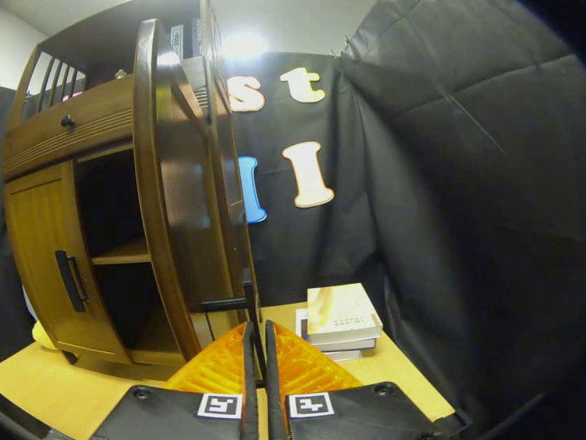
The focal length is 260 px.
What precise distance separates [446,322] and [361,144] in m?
0.896

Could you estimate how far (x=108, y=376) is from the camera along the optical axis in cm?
38.8

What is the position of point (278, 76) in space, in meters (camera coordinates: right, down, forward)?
(-0.046, -0.824, 1.085)

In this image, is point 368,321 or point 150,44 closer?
point 150,44

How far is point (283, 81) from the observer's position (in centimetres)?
108.5

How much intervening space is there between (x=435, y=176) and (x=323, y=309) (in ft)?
1.769

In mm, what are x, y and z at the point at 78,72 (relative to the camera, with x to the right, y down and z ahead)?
(-786, -655, 526)

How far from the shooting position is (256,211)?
0.987m

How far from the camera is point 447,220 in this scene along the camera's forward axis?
654mm

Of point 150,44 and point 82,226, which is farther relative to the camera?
point 82,226

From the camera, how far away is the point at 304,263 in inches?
43.37

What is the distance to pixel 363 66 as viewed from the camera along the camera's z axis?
87.7 cm

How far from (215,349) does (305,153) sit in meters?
1.057

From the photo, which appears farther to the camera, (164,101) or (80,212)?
(80,212)

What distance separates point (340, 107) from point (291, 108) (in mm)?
246

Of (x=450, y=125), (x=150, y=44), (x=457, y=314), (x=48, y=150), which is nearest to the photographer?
(x=150, y=44)

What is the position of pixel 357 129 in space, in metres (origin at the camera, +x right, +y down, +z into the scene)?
(0.314, -0.472, 1.084)

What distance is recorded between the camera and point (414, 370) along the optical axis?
1.368 ft

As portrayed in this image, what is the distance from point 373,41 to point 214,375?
1.126 m

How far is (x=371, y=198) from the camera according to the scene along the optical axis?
105.5cm

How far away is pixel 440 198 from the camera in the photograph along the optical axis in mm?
667

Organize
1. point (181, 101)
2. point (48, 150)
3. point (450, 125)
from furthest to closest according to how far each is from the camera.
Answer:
point (450, 125) → point (48, 150) → point (181, 101)

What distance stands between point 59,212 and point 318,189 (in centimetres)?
95.2
